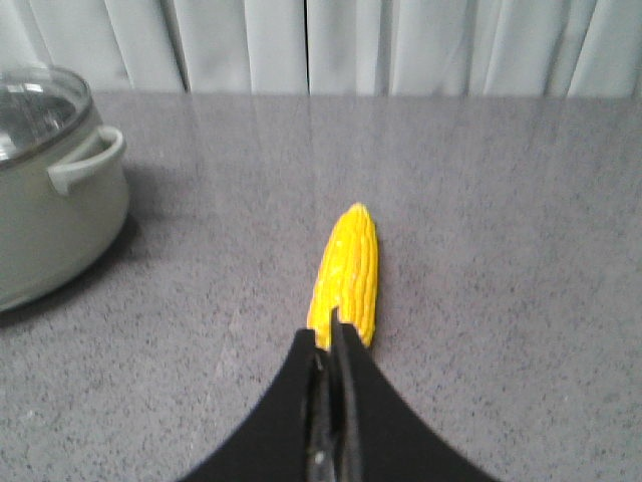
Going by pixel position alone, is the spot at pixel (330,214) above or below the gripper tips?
Above.
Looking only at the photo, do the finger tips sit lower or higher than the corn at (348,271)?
Lower.
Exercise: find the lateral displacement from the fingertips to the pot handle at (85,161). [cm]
Left: 18.4 centimeters.
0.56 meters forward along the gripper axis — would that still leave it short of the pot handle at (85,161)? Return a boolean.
False
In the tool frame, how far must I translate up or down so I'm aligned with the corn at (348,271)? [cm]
Down: 9.7 centimeters.
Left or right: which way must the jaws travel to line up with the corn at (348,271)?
Right.
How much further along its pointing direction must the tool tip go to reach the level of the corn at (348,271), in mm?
254 millimeters.
